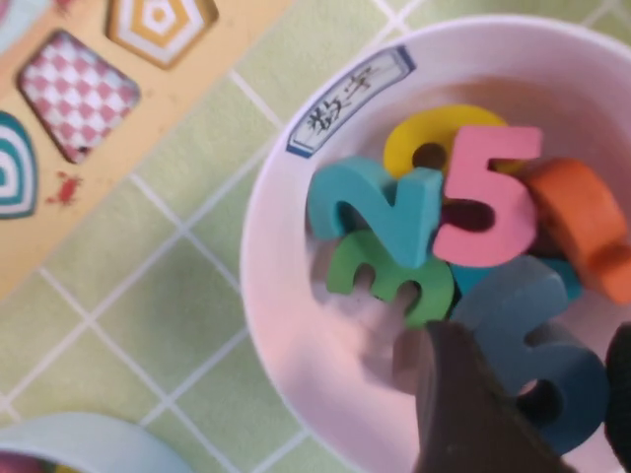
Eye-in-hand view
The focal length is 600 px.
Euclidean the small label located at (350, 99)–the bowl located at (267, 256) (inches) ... 2
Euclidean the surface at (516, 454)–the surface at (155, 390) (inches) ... 7
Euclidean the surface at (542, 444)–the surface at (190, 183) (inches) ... 6
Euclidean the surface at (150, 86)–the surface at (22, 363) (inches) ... 4
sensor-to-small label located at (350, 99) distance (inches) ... 6
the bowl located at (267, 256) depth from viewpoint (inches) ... 7
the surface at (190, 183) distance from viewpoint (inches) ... 8
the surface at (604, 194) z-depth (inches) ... 6
